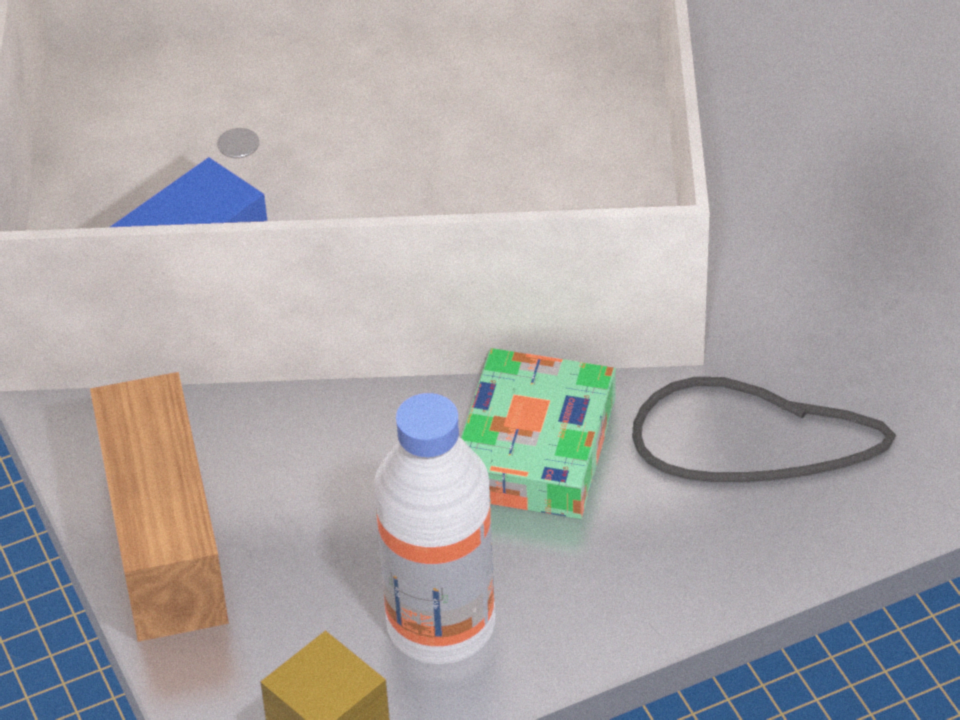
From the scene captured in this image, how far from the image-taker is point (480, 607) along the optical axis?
1.485 meters

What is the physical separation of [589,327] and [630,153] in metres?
0.179

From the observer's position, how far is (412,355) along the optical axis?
1629mm

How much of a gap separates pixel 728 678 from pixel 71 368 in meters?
1.150

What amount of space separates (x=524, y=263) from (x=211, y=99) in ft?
1.028

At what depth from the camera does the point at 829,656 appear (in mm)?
2659

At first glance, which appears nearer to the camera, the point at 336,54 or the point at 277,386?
the point at 277,386

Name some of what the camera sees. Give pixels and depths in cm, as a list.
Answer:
- bottle (435,536): 142.7 cm
- block (159,507): 150.5 cm

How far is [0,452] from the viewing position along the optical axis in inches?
112.57

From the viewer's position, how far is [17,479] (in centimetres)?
283.5

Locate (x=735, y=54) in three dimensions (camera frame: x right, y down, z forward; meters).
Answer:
(0.160, -0.191, 1.818)

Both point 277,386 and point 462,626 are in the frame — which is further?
point 277,386

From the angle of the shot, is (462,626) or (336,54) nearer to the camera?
(462,626)

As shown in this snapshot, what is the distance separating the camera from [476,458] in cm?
143.6

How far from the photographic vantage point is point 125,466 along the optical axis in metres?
1.525

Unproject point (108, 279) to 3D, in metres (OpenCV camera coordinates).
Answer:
(-0.202, -0.044, 1.579)

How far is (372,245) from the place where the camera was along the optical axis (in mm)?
1564

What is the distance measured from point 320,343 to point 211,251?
9.3 centimetres
